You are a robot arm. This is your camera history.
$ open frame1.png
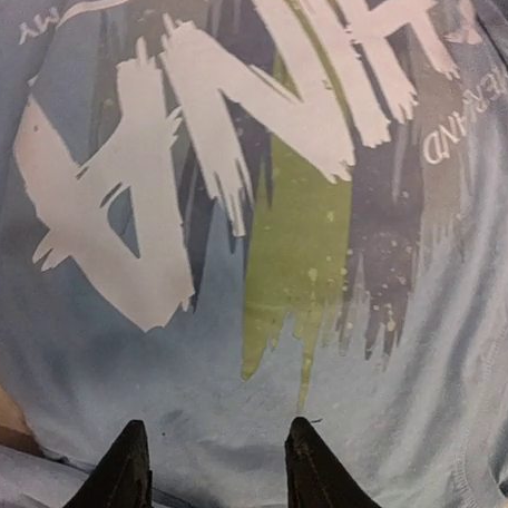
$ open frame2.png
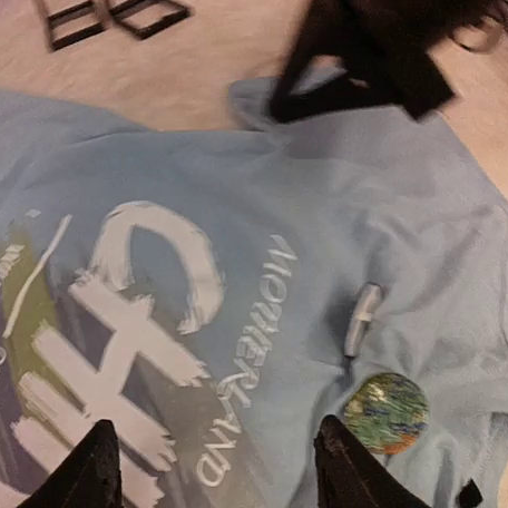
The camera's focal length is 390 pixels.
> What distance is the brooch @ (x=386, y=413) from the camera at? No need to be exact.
I'd estimate 174 millimeters.
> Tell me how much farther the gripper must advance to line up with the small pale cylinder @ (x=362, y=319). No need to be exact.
Around 111 millimeters to go.
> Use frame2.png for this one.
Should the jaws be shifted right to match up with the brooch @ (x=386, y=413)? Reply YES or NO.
YES
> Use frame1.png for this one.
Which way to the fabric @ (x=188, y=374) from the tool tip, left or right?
The answer is left.
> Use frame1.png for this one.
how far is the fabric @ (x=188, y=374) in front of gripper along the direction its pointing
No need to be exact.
Around 57 millimeters forward.
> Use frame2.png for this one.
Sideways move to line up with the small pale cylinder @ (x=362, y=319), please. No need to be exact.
87 millimeters to the right to line up with the small pale cylinder @ (x=362, y=319).
